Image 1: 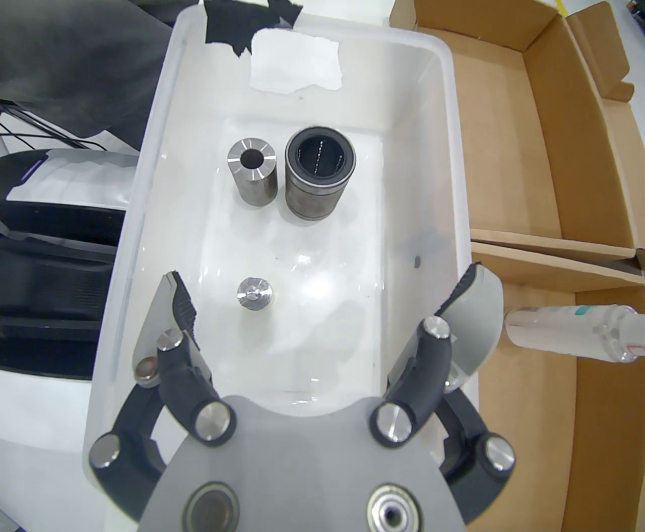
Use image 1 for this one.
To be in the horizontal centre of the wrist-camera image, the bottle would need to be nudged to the left.
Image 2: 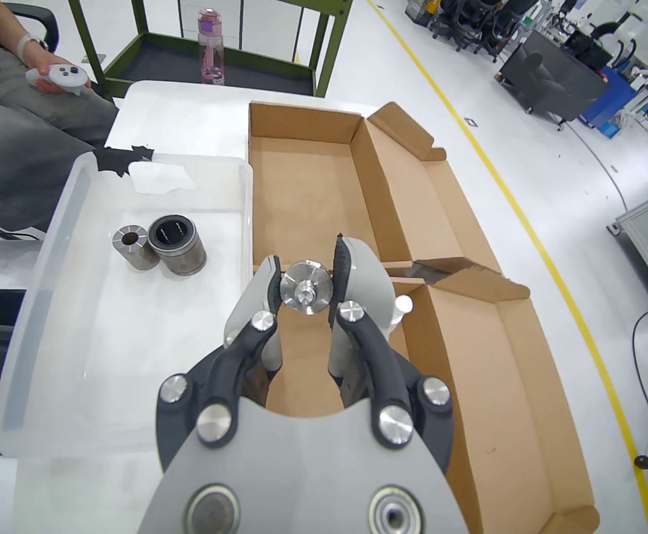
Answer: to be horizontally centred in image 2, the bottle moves right.
